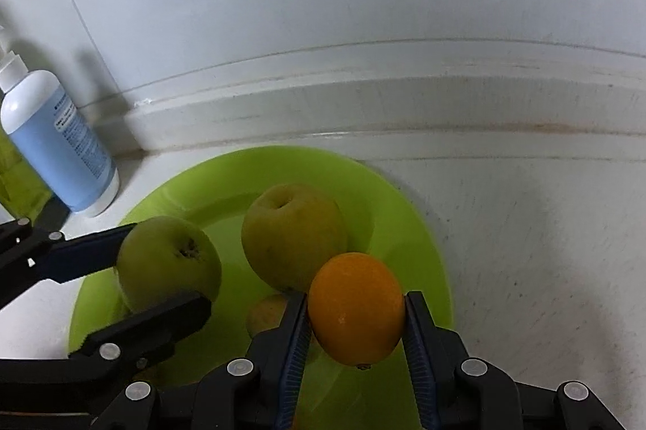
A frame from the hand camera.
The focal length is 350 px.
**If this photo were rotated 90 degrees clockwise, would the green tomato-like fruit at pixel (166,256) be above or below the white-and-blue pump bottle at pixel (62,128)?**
below

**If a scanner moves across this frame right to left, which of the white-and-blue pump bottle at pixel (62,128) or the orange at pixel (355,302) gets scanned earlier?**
the orange

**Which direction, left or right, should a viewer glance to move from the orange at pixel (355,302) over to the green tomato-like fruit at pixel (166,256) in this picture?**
left

